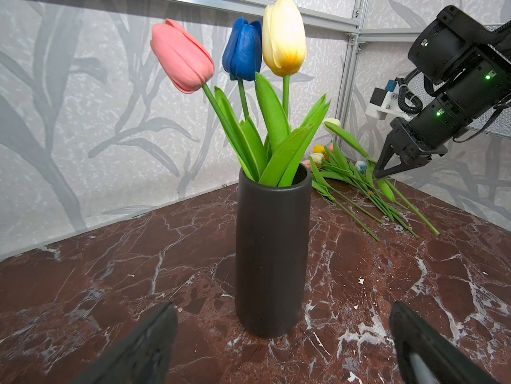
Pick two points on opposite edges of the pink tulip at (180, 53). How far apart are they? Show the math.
Physical size: about 3.3 cm
Opposite edges: (162, 66), (198, 42)
Apparent size = sqrt((198 - 162)^2 + (66 - 42)^2) = 43 px
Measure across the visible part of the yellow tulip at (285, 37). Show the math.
Physical size: about 3.3 cm
Opposite edges: (262, 40), (305, 36)
Apparent size = sqrt((305 - 262)^2 + (40 - 36)^2) = 43 px
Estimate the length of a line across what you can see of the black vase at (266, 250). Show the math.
Physical size: about 7.9 cm
Opposite edges: (236, 250), (307, 252)
Apparent size = sqrt((307 - 236)^2 + (252 - 250)^2) = 71 px
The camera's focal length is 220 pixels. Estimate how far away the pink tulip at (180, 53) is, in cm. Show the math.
Distance from the camera = focal length * physical size / apparent size = 220 * 3.3 / 43 = 16.9 cm
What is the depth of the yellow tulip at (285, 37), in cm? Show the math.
Distance from the camera = focal length * physical size / apparent size = 220 * 3.3 / 43 = 16.9 cm
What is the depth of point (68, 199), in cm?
42.3
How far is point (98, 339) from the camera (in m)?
0.28
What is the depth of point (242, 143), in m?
0.20
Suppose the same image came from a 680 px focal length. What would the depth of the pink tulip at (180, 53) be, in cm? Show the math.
Distance from the camera = focal length * physical size / apparent size = 680 * 3.3 / 43 = 52.2 cm
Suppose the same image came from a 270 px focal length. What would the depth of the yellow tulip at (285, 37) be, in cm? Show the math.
Distance from the camera = focal length * physical size / apparent size = 270 * 3.3 / 43 = 20.7 cm
